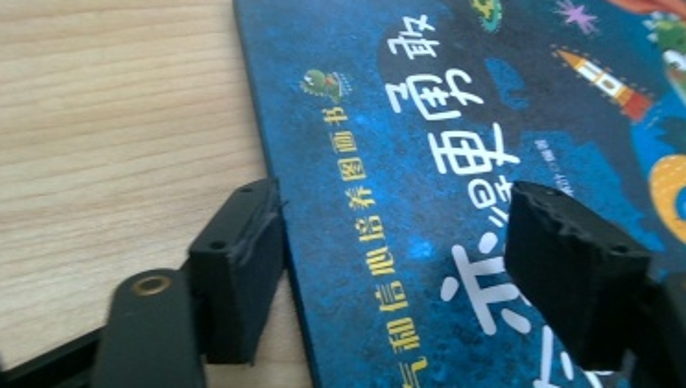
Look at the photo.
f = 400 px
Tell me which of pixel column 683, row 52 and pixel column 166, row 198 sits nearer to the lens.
Pixel column 166, row 198.
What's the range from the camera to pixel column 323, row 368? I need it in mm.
Roughly 80 mm.
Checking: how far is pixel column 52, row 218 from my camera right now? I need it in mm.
Roughly 103 mm.
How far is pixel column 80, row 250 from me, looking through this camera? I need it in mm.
Roughly 100 mm.
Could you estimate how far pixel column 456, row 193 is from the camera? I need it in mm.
Roughly 104 mm.
